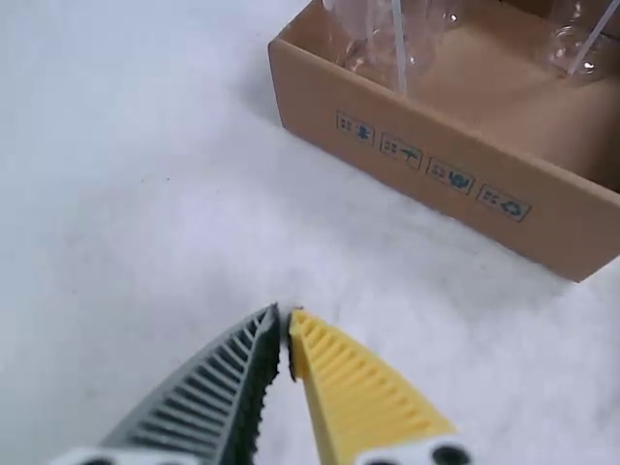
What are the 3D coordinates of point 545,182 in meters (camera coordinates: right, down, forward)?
(0.076, -0.016, 0.142)

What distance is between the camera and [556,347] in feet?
0.533

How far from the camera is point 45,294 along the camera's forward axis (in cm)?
18.0

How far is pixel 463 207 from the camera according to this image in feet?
0.575

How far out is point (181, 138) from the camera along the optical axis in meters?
0.216

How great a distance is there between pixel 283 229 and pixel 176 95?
10.0 centimetres

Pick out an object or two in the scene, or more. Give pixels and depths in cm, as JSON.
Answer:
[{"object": "cardboard box", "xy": [436, 179], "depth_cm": 17.2}]

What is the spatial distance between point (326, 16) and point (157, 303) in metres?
0.135

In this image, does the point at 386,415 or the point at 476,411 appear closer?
the point at 386,415

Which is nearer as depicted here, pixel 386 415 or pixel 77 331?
pixel 386 415

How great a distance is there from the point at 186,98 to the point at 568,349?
0.207m

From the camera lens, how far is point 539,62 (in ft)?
0.752

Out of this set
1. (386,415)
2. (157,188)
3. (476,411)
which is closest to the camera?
(386,415)

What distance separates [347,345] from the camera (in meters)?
0.112

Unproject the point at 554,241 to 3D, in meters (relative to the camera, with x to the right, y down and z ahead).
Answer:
(0.088, 0.003, 0.159)

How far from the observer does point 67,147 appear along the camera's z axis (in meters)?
0.216

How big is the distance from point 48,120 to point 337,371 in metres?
0.208

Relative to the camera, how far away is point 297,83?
0.176 meters
